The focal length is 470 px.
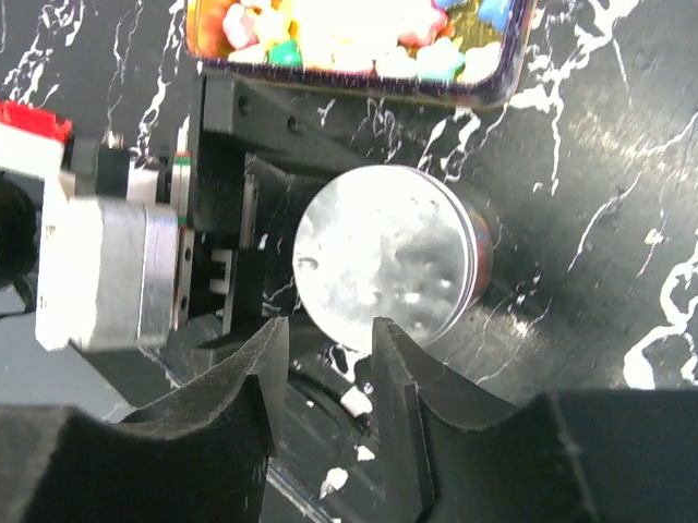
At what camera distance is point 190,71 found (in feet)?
1.047

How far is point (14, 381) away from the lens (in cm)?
44.8

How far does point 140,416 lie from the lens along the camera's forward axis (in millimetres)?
72

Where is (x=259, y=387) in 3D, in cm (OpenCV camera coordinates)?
(-2.0, 2.8, 10.3)

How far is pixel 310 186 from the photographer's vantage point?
29.1 centimetres

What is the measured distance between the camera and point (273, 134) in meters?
0.193

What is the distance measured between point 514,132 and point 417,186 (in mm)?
81

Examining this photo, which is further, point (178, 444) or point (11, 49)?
point (11, 49)

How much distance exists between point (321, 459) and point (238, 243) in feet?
0.572

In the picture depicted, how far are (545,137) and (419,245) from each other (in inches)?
3.82

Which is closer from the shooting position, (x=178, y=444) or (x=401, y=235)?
(x=178, y=444)

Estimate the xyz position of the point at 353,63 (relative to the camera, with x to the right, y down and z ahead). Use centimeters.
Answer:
(0.2, -10.6, 25.3)

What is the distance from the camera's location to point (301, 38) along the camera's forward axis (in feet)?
0.906

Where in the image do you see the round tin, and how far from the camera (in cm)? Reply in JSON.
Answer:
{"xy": [385, 267], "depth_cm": 20.0}

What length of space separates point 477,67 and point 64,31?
32.8 centimetres

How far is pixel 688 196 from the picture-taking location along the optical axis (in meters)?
0.215

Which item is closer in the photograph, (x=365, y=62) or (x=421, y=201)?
(x=421, y=201)

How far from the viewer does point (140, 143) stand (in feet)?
1.132
